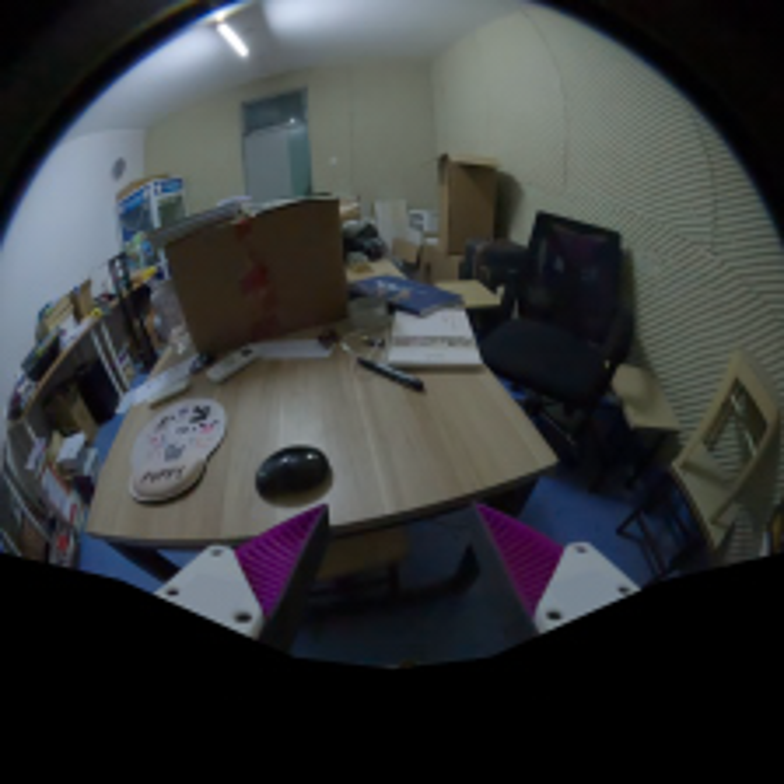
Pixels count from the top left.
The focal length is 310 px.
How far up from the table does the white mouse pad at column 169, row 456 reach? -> 2.3 centimeters
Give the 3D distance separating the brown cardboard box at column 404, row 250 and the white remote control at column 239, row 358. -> 289.2 centimeters
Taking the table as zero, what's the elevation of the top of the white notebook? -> 1.7 centimeters
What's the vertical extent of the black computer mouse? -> 3.0 centimeters
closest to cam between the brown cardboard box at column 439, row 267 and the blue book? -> The blue book
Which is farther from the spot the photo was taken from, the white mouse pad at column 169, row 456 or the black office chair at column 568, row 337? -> The black office chair
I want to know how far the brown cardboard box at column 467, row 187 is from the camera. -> 182.0 centimeters
